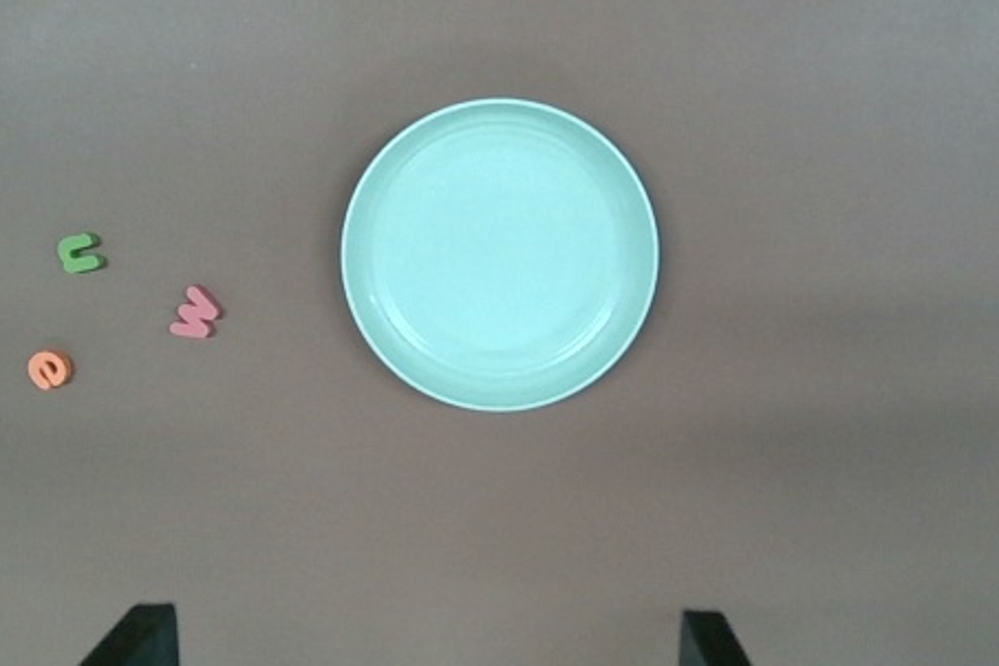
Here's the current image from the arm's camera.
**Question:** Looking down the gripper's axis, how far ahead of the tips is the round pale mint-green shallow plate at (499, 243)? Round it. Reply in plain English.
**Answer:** Depth-wise, along the approach, the round pale mint-green shallow plate at (499, 243) lies in front of the fingers by 40 centimeters.

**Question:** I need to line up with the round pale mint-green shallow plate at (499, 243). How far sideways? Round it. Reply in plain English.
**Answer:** Compared with the fingertips, the round pale mint-green shallow plate at (499, 243) sits off to the side by 2 centimeters to the right.

